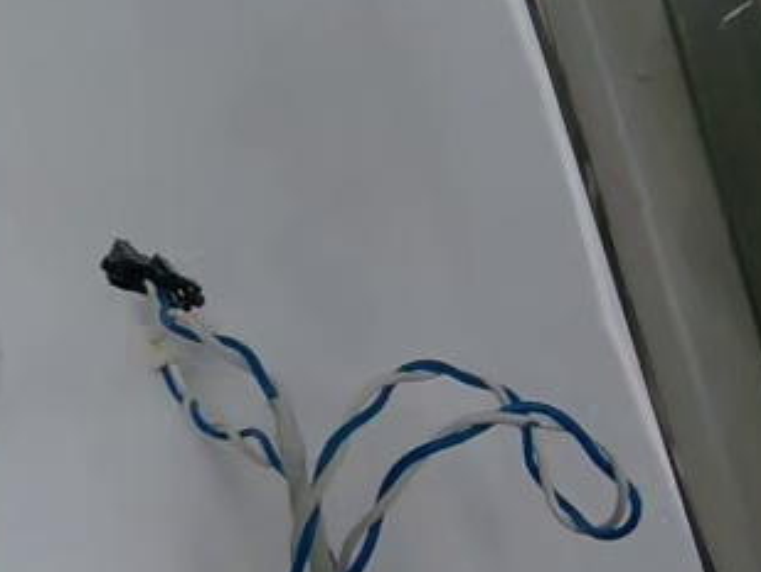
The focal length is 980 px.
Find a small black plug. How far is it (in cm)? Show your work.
Pixel: (121, 267)
Edges: (104, 257), (204, 300)
Size in the image = sqrt((204 - 104)^2 + (300 - 257)^2) = 109 px
Actual size: about 1.7 cm
Distance from the camera = focal length * actual size / size in the image = 980 * 1.7 / 109 = 15.3 cm
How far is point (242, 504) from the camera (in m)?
0.16
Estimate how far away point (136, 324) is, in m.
0.16
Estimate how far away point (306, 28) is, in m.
0.15
